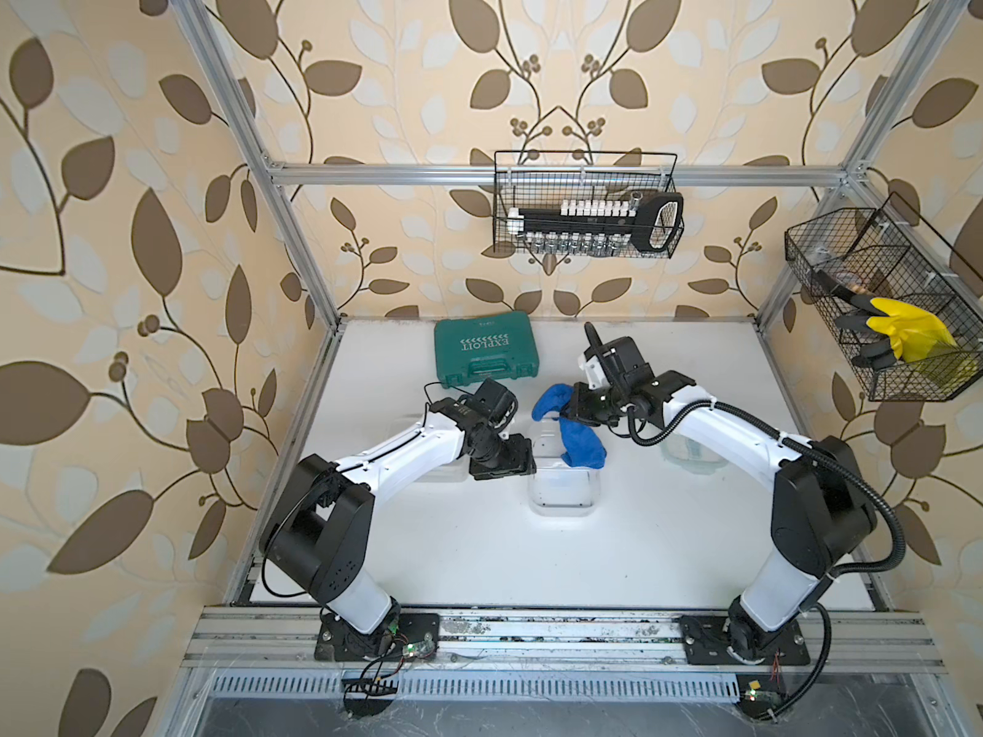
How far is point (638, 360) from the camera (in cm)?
70.6
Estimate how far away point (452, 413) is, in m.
0.65
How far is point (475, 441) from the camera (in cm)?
65.1
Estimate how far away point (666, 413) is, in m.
0.62
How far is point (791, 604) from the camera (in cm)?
57.2
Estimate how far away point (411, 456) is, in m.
0.54
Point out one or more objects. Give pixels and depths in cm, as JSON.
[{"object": "green plastic tool case", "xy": [492, 347], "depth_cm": 110.2}]
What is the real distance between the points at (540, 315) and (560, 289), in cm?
10.7
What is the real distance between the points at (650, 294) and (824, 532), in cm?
82.4
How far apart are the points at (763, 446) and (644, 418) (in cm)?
17.0
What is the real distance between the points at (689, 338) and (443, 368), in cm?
64.4
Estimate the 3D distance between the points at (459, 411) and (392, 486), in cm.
16.3
